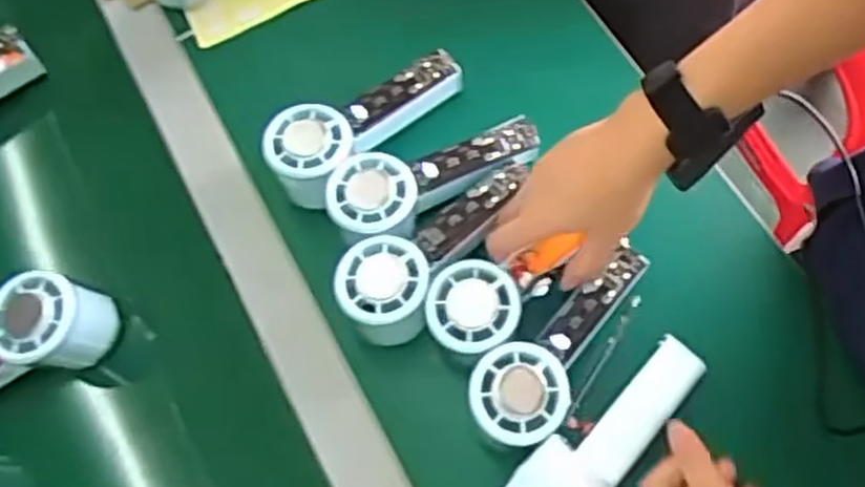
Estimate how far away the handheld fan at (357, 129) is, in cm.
57.7
